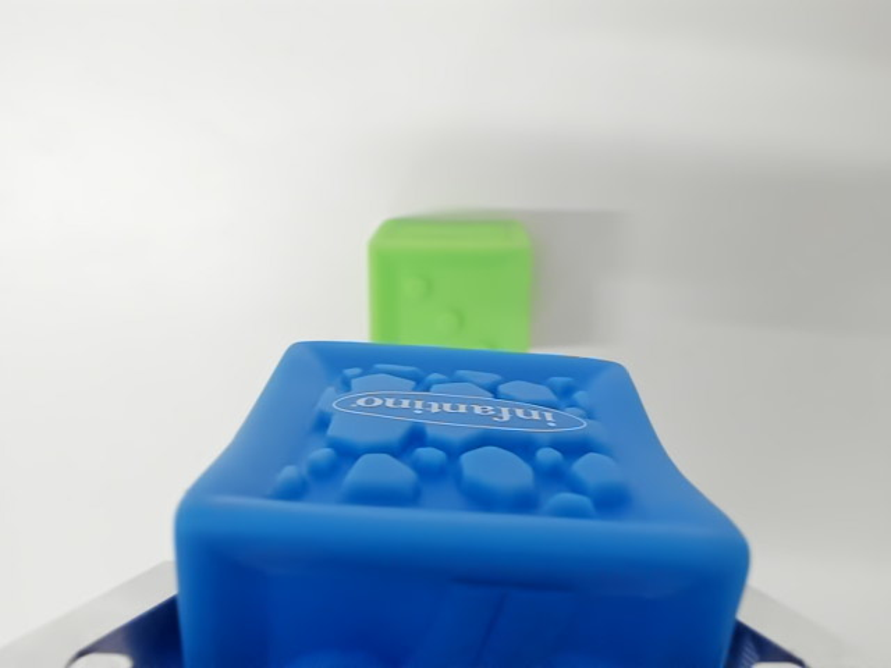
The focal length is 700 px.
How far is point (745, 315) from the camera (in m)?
0.283
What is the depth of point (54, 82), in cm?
25.9
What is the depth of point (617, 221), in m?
0.272
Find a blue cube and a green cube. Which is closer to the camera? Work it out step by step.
Blue cube: at (412, 507), depth ≈ 7.4 cm
Green cube: at (450, 279), depth ≈ 22.6 cm
Depths: 7.4 < 22.6
Answer: blue cube
